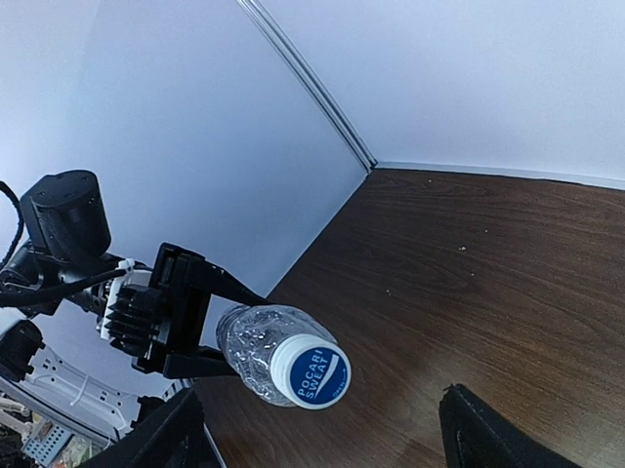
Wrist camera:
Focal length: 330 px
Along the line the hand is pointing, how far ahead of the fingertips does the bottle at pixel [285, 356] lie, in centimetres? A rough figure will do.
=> 3
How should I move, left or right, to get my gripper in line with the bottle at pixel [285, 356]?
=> left
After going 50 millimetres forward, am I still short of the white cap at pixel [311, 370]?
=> No
